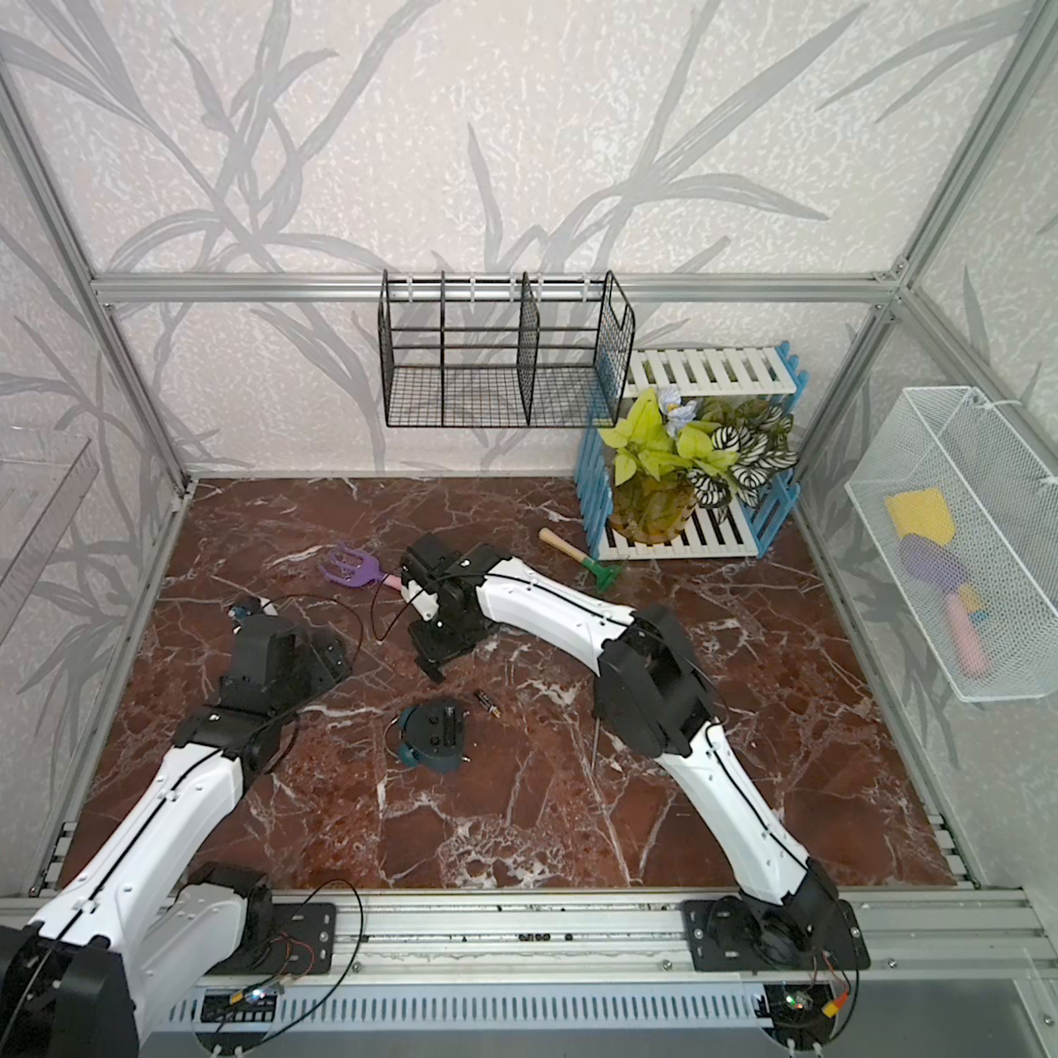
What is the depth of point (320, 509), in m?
1.190
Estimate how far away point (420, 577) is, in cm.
81.6
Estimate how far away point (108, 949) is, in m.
0.415
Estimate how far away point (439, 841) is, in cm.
82.6
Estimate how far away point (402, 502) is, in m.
1.197
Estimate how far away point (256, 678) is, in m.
0.639
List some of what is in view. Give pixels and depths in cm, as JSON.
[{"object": "aluminium base rail", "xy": [365, 936], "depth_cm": 76.5}, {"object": "green wooden mini rake", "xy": [603, 576], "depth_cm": 108.8}]
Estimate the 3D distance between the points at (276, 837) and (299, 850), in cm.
3.6
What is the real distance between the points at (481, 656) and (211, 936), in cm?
51.2
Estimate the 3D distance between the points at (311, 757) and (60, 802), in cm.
35.8
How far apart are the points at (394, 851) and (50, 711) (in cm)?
51.7
